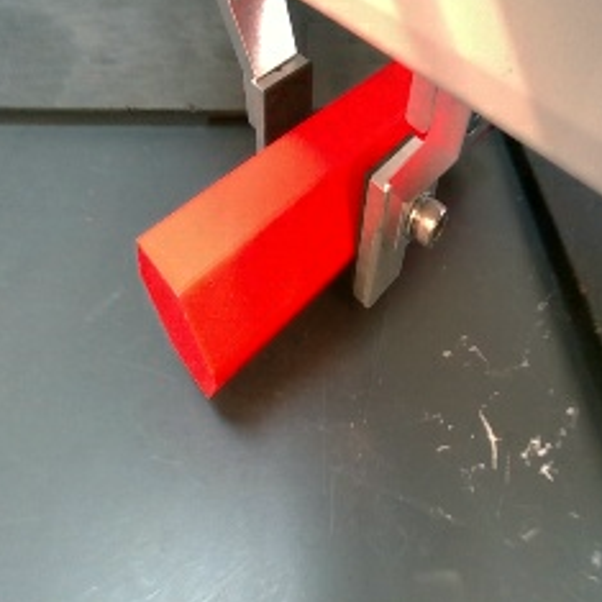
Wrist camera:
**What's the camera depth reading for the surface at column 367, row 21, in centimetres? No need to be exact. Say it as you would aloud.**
Eight centimetres

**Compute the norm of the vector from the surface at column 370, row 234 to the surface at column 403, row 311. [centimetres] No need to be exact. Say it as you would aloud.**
Four centimetres

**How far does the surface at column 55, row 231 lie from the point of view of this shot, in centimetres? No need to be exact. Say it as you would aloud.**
Seventeen centimetres

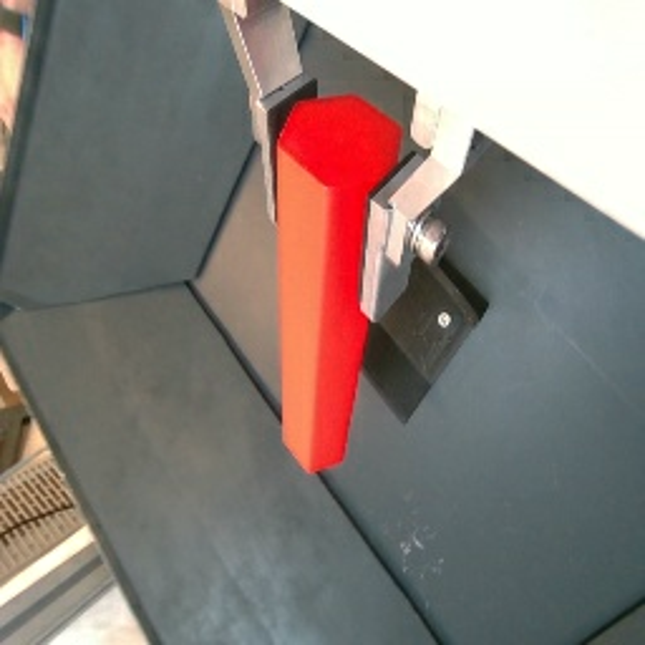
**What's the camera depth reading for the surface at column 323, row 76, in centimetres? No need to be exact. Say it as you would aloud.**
Forty centimetres

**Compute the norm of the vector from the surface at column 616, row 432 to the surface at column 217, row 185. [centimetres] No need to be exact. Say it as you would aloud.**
Forty-two centimetres

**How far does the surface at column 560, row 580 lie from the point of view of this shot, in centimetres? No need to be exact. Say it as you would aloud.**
Thirty-four centimetres

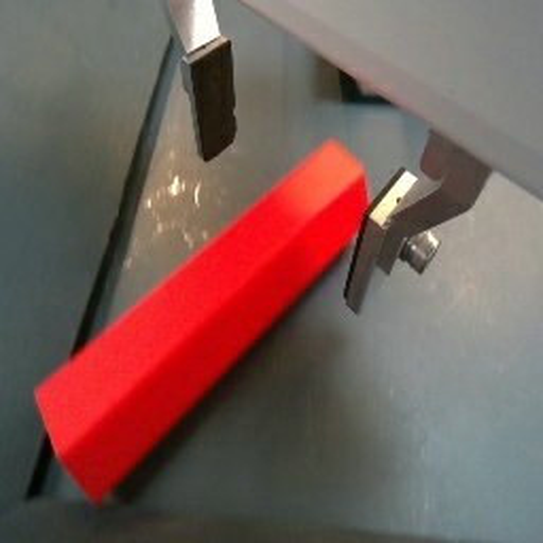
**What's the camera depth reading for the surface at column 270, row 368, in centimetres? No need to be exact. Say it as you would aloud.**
Fifteen centimetres

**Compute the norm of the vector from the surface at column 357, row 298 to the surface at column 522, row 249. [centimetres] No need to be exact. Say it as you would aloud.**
Eleven centimetres

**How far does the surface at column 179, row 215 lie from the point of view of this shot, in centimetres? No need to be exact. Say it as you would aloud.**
Nineteen centimetres

